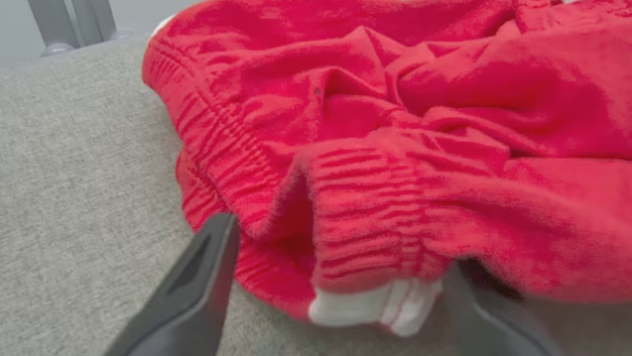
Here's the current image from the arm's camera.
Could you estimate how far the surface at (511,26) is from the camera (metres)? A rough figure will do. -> 0.22
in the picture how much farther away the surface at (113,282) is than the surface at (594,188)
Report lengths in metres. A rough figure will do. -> 0.02
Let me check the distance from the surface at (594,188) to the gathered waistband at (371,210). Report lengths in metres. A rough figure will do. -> 0.06
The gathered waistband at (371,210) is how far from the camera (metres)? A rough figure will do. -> 0.10
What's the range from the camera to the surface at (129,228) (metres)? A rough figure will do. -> 0.16
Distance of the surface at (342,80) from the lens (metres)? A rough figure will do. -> 0.16
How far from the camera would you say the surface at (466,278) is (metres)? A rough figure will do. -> 0.09
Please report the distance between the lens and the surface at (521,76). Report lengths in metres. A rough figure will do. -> 0.14
